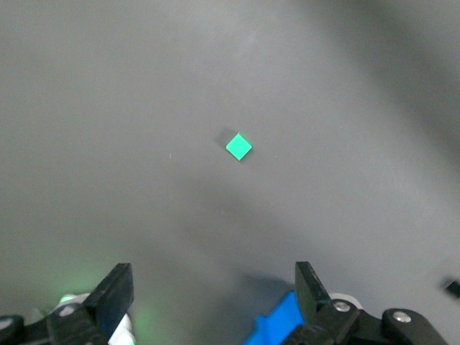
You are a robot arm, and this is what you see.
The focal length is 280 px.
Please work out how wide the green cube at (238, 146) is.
Maybe 3.9 cm.
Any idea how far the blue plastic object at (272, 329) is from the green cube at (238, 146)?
Roughly 40.2 cm in a straight line.
